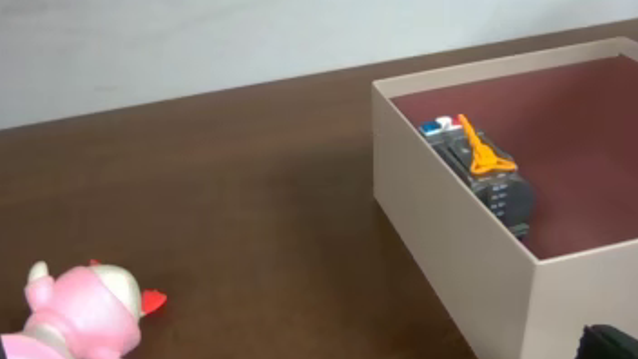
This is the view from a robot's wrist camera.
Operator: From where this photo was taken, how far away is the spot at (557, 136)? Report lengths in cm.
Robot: It's about 44.3 cm away.
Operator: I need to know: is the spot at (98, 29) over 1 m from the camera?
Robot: nope
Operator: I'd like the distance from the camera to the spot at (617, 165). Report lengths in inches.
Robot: About 17.1 in.
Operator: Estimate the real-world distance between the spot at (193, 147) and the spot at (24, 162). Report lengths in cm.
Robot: Estimated: 15.6 cm.
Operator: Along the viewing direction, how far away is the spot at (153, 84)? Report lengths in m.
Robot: Estimated at 0.606 m.
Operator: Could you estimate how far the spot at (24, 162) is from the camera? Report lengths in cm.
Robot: Close to 52.7 cm.
